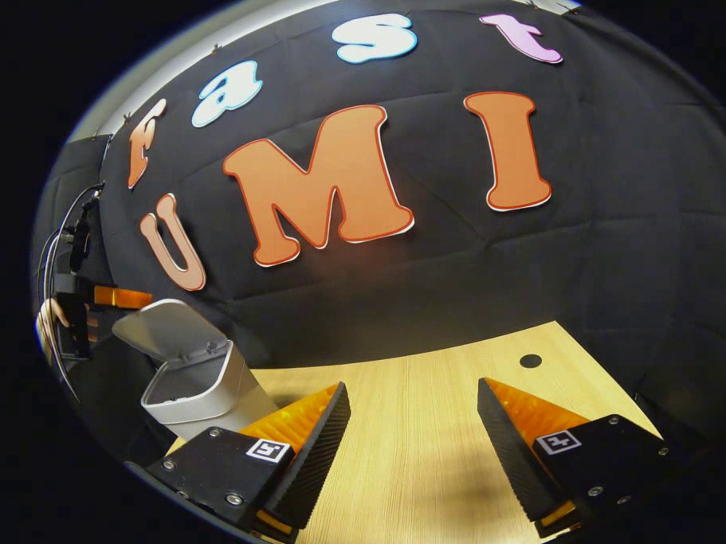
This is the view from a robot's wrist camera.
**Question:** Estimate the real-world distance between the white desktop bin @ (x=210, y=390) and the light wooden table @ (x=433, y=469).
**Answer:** about 397 millimetres

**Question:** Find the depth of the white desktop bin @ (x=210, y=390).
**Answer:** about 285 millimetres

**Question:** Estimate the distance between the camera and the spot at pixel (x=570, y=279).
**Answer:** about 504 millimetres

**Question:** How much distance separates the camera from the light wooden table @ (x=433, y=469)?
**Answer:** about 314 millimetres

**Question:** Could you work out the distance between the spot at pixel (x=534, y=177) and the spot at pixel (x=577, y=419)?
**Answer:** about 540 millimetres

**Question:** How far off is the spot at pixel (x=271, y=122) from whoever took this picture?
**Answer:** about 441 millimetres

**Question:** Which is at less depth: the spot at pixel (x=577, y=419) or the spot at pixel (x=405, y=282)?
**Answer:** the spot at pixel (x=577, y=419)

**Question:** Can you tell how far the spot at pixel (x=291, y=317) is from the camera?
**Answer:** about 644 millimetres

